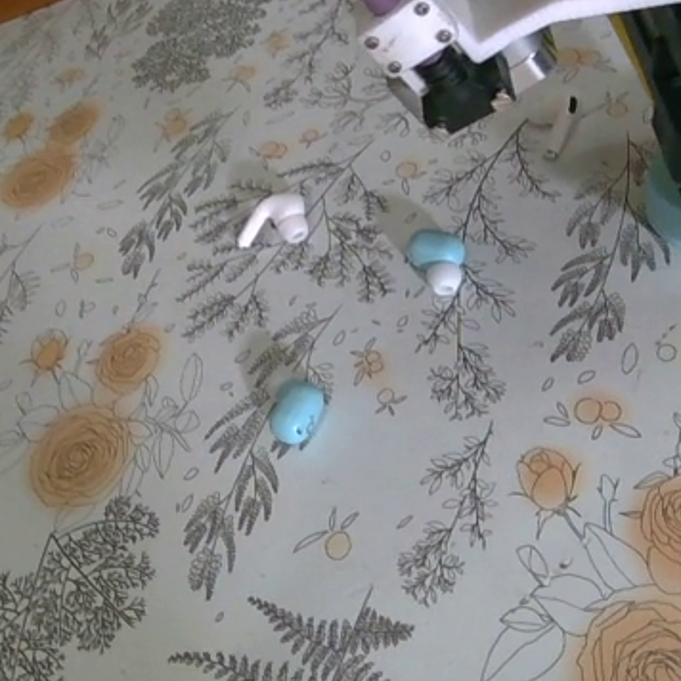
Is the width of the pale-blue earbud near (295, 410) above 4 cm?
nope

which is deeper the white earbud near (276, 217) or the pale-blue earbud near (295, 410)
white earbud

how far is the white earbud near (276, 217) from the pale-blue earbud near (295, 410) in real life
[centimetres] No need to be exact. Digits only.
9

How far does the camera sit from the blue-and-white earbud near (437, 255)? [centimetres] No need to be exact. Digits only.
27

